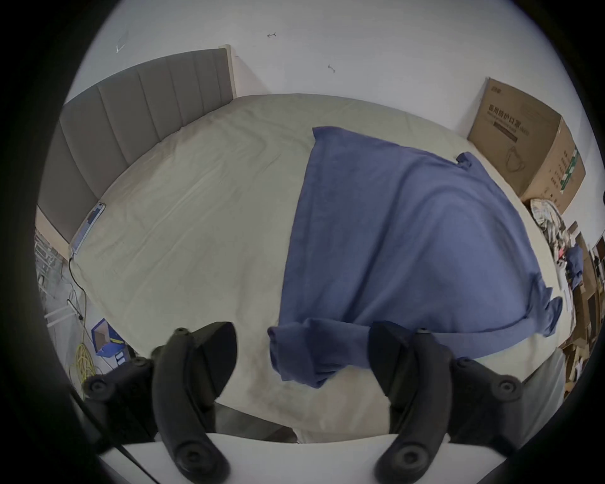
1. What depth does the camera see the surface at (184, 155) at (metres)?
0.346 metres.
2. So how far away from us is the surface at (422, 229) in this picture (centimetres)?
21.5 centimetres.
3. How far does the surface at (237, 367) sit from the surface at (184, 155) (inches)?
18.1 inches.
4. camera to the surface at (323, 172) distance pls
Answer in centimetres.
28.1 centimetres.
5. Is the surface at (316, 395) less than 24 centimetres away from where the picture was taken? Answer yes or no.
Yes.
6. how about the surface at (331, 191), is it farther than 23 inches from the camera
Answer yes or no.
No.
